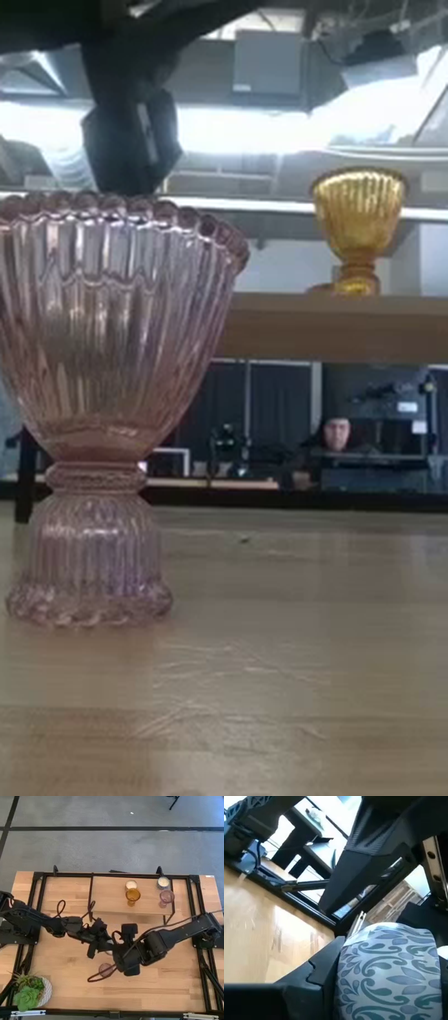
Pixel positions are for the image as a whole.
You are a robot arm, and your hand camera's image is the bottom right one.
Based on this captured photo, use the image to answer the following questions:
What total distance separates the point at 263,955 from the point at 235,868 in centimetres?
23.1

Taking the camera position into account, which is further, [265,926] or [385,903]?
[385,903]

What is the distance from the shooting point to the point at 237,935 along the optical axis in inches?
14.61

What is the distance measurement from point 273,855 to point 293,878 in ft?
1.070

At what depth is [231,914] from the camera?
1.299ft

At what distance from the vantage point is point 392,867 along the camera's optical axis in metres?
0.554

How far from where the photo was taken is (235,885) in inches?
18.25

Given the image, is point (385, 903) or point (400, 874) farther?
point (385, 903)

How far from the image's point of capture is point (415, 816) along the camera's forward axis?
0.090 m

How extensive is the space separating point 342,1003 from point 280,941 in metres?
0.388

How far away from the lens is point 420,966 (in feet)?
0.219

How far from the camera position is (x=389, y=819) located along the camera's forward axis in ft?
0.367

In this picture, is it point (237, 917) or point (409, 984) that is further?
point (237, 917)

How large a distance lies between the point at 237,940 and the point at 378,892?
374 mm

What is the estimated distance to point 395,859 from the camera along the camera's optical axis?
0.326ft

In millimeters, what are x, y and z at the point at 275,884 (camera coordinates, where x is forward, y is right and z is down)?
(542, -157, -61)

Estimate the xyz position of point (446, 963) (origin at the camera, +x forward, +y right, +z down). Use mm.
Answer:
(71, 41, 20)

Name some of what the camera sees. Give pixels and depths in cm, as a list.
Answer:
- blue-patterned cup (388, 967): 6.7 cm
